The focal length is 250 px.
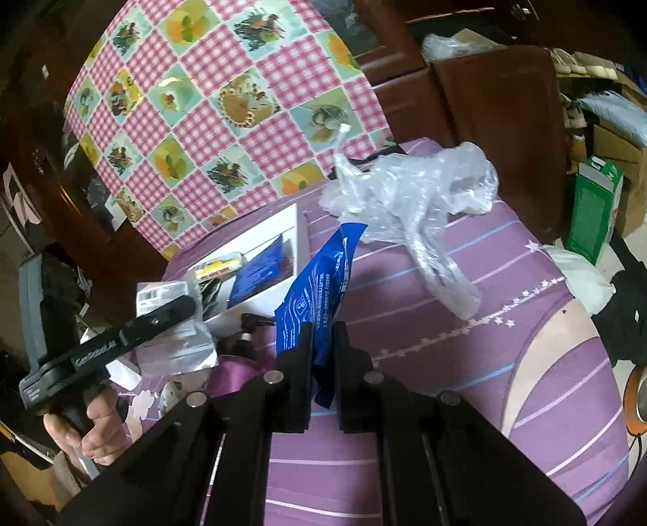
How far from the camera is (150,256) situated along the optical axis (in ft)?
2.42

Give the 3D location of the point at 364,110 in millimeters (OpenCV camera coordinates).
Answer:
(87, -311, 418)

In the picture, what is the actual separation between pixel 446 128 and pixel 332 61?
0.28m

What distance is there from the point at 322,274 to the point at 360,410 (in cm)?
7.7

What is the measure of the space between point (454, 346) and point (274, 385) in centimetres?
14.8

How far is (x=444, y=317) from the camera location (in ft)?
0.60

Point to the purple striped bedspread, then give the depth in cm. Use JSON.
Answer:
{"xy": [465, 344], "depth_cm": 15.8}

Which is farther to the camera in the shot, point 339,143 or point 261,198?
point 261,198

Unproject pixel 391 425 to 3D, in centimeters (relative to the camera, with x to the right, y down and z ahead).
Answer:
(1.9, 4.2, 5.4)

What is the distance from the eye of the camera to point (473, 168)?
7.67 inches

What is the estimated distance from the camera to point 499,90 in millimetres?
330

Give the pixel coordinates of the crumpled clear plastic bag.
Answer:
(417,202)

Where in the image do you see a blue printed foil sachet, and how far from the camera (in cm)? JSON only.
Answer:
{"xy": [320, 283], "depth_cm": 12.9}

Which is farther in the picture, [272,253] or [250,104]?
[250,104]

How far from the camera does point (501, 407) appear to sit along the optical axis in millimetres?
110

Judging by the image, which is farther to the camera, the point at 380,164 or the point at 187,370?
the point at 380,164

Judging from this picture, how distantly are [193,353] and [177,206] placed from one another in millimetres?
550

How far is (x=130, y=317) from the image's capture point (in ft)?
3.43

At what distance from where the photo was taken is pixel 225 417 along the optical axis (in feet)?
0.21

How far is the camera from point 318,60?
341mm
